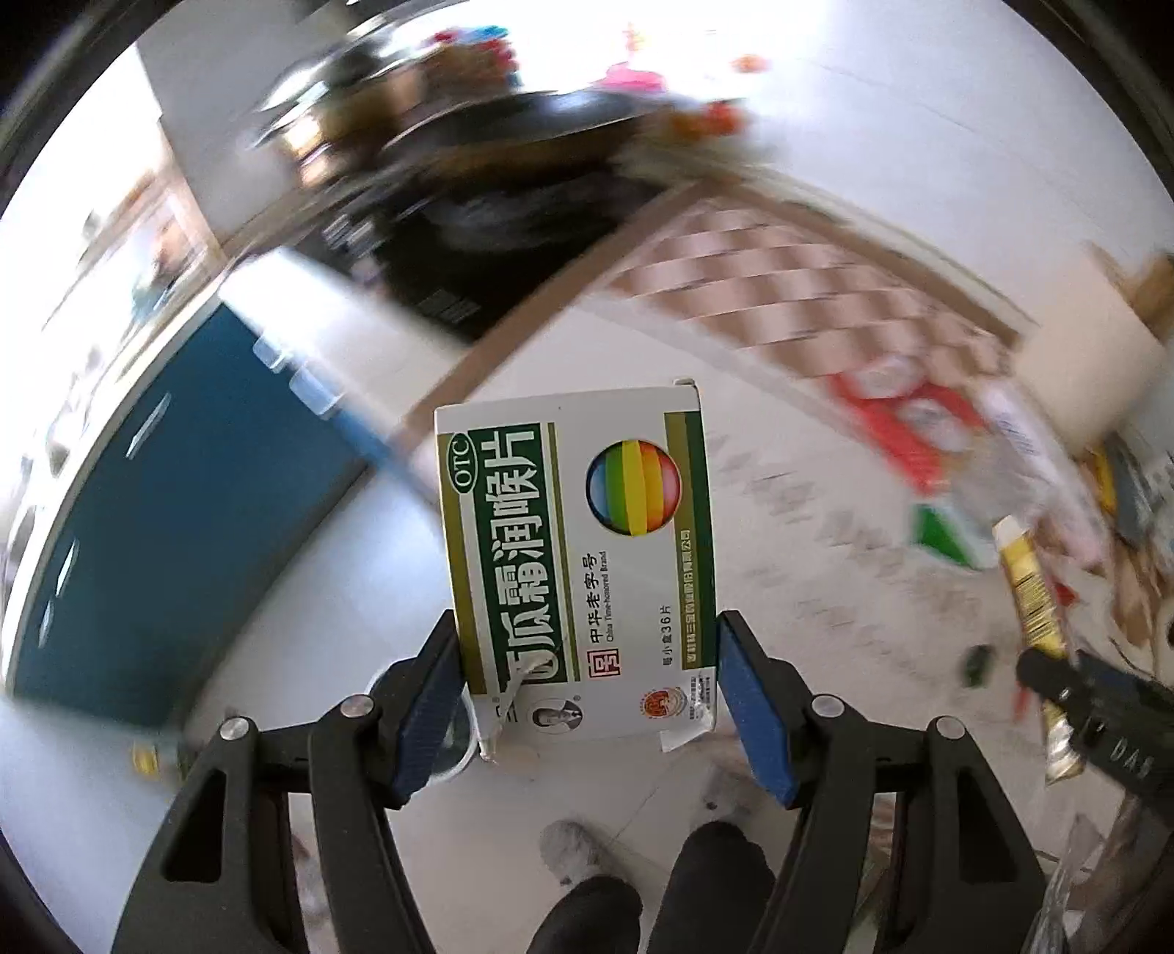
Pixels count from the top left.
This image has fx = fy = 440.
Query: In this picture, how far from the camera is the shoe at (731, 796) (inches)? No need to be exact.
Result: 32 inches or so.
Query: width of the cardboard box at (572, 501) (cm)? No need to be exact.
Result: Around 6 centimetres across.
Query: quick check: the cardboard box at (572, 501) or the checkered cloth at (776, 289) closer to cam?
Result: The cardboard box, I think.
